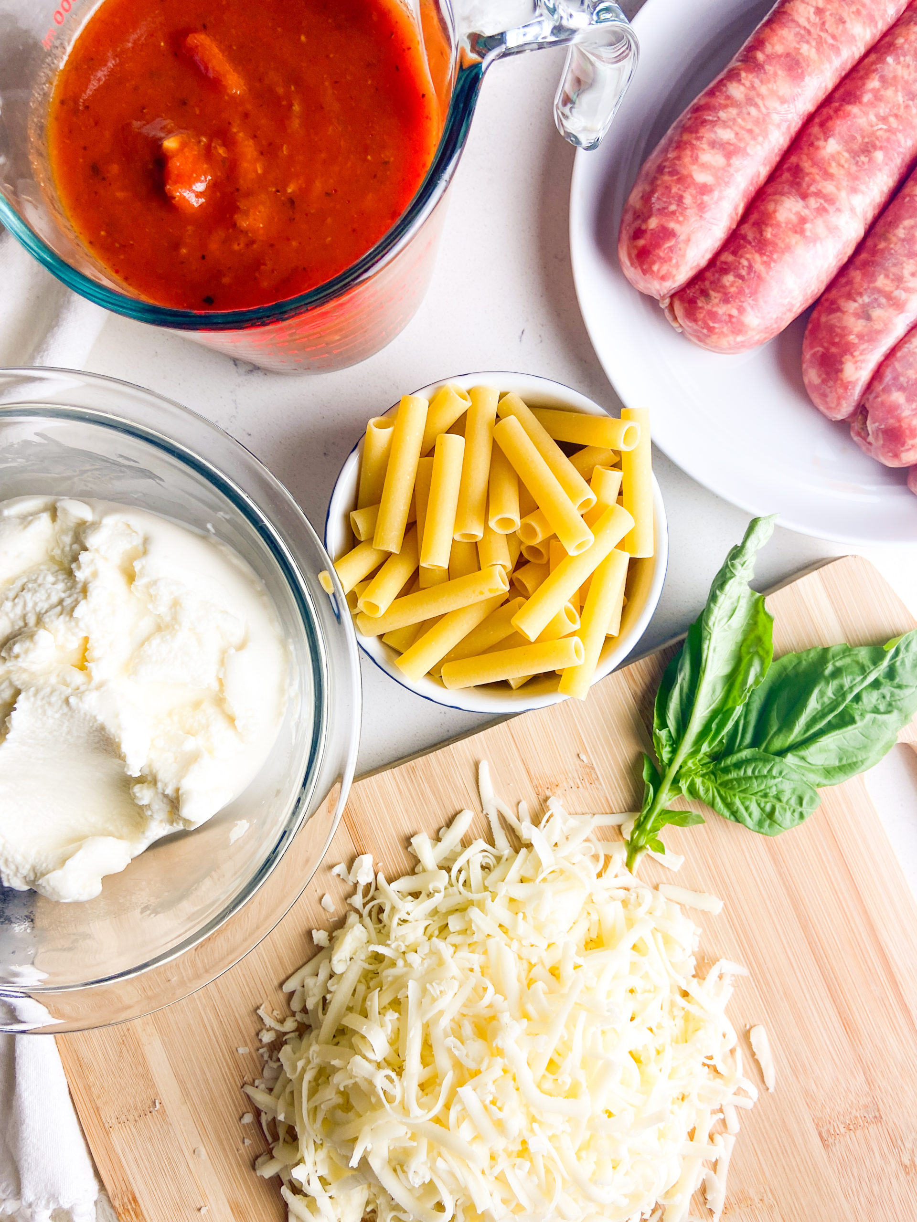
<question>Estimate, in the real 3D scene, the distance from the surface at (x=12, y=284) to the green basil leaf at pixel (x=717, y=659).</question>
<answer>Roughly 26.1cm.</answer>
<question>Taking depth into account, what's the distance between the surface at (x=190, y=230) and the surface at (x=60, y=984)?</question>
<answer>Roughly 20.5cm.</answer>
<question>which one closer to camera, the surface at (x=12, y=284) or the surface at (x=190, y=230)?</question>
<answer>The surface at (x=190, y=230).</answer>
